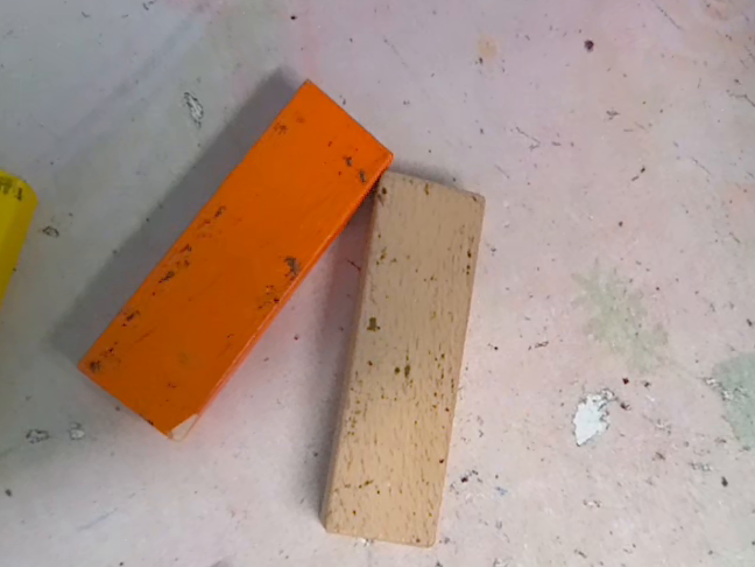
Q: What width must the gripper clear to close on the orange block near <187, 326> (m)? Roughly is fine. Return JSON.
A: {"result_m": 0.03}
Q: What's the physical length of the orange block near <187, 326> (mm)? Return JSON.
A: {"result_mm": 86}
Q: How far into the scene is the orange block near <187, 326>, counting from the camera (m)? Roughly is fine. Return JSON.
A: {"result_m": 0.19}
